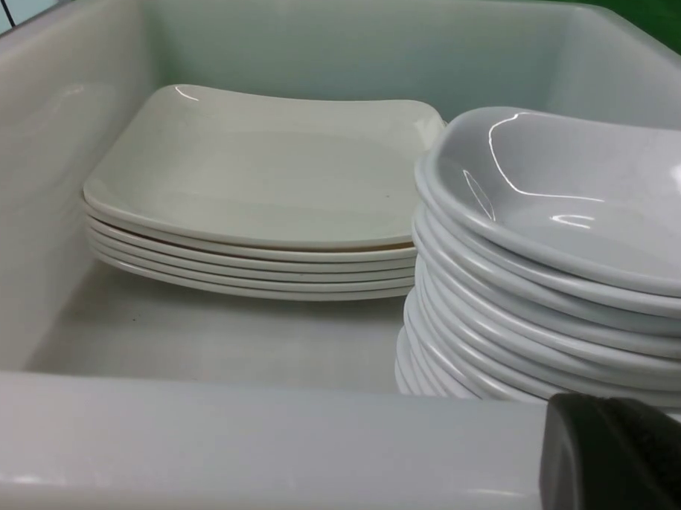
Question: how far is it the point at [432, 258] to the point at [179, 449]
Options: 21.1in | 10.2in | 4.9in | 2.4in
Answer: 4.9in

Question: 33in — is the point at [251, 354] closer than that to the camera?
Options: Yes | No
Answer: Yes

Question: From the camera's point of view, is the point at [550, 63] or the point at [432, 258] farther away?
Options: the point at [550, 63] | the point at [432, 258]
Answer: the point at [550, 63]

